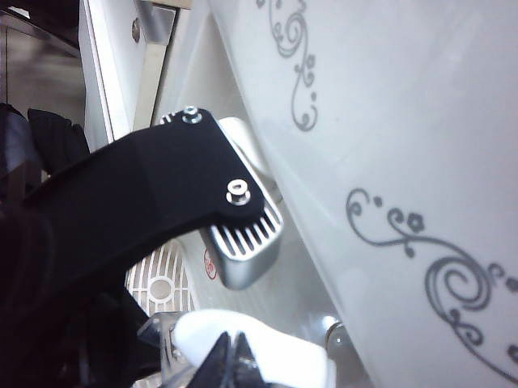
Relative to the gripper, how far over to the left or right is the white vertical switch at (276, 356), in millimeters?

12 to the right

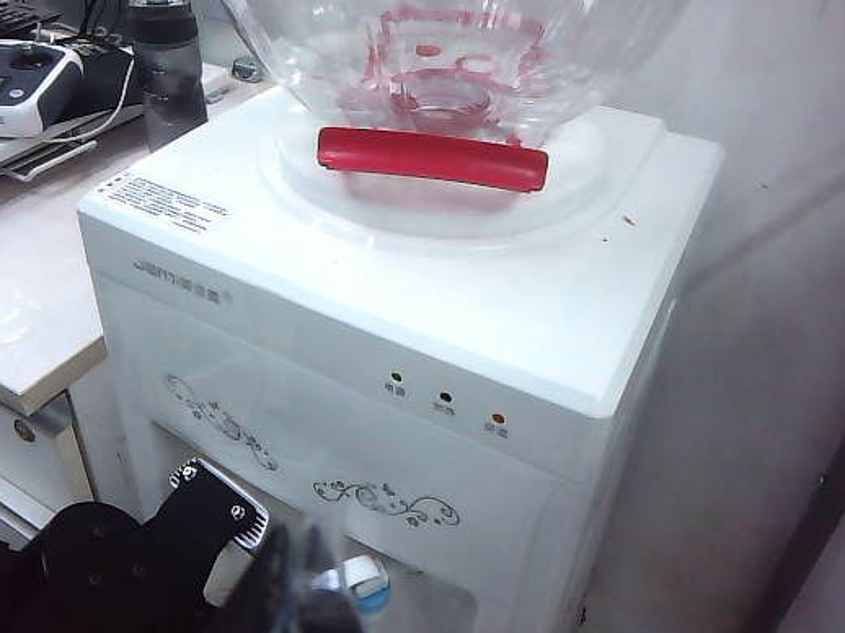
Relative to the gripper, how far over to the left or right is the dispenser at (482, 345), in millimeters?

57 to the right

